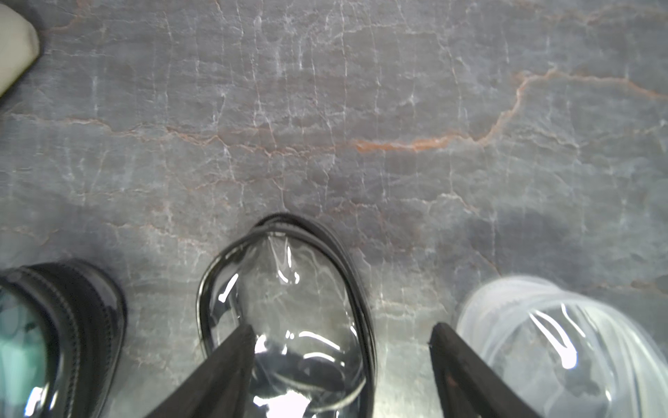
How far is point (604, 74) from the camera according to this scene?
0.14 meters

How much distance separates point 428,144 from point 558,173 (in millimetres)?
76

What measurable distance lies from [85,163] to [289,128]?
0.12m

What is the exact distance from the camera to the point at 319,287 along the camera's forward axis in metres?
0.13

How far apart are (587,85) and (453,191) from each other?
0.10 metres

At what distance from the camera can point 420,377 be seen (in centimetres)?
13.5

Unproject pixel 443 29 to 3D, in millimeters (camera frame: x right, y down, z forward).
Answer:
(63, -97, 138)

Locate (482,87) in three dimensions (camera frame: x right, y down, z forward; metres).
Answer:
(0.085, -0.064, 0.137)

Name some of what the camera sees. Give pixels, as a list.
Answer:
- clear black-rimmed case [282,282]

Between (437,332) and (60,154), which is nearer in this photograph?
(437,332)

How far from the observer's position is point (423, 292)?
5.31 inches

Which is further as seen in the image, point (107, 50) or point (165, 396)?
point (107, 50)

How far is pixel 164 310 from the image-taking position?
13.9 cm

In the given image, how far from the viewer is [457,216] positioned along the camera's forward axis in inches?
5.32

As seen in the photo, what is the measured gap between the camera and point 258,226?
0.439 feet

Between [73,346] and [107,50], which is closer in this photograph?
[73,346]

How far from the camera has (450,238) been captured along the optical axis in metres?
0.14

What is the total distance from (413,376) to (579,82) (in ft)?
0.61
